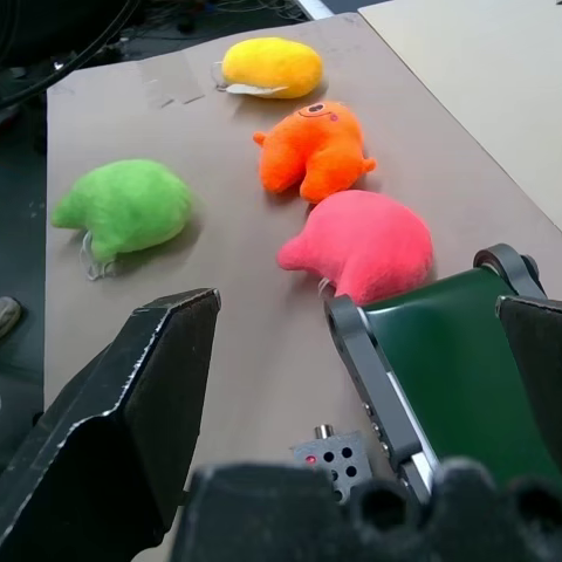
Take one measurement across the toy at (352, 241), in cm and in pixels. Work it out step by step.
True size ≈ 9.1 cm
Edges: (308, 219), (425, 277)
Apparent size = √((425 − 308)² + (277 − 219)²) = 131 px
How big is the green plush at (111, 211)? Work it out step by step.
True size ≈ 9.4 cm
Edges: (69, 228), (185, 184)
Apparent size = √((185 − 69)² + (228 − 184)²) = 124 px
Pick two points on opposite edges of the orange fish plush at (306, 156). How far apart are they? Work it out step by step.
True size ≈ 9.6 cm
Edges: (261, 178), (360, 131)
Apparent size = √((360 − 261)² + (178 − 131)²) = 110 px
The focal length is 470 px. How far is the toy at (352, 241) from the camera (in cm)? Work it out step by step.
Depth = focal length × true size ÷ apparent size = 470 × 9.1 ÷ 131 = 32.6 cm
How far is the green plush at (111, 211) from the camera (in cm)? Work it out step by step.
Depth = focal length × true size ÷ apparent size = 470 × 9.4 ÷ 124 = 35.6 cm
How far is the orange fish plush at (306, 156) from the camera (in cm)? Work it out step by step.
Depth = focal length × true size ÷ apparent size = 470 × 9.6 ÷ 110 = 41.0 cm
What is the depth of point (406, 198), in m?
0.39
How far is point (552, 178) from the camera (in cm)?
39.7
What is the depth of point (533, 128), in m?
0.44
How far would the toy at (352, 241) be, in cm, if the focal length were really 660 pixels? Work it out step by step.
Depth = focal length × true size ÷ apparent size = 660 × 9.1 ÷ 131 = 45.8 cm
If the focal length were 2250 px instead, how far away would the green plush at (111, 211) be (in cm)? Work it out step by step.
Depth = focal length × true size ÷ apparent size = 2250 × 9.4 ÷ 124 = 170.6 cm
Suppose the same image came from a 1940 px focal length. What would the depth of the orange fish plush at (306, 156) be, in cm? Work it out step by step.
Depth = focal length × true size ÷ apparent size = 1940 × 9.6 ÷ 110 = 169.3 cm
